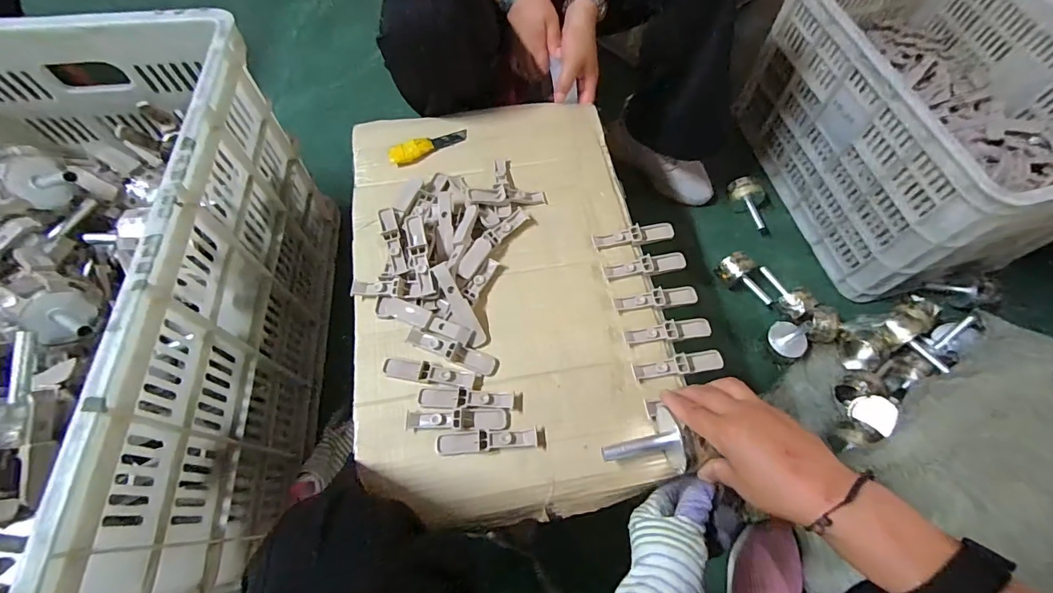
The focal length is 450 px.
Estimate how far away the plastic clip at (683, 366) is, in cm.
47.7
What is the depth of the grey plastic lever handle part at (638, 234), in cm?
54.6
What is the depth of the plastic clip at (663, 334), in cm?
49.6
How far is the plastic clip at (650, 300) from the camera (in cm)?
51.3
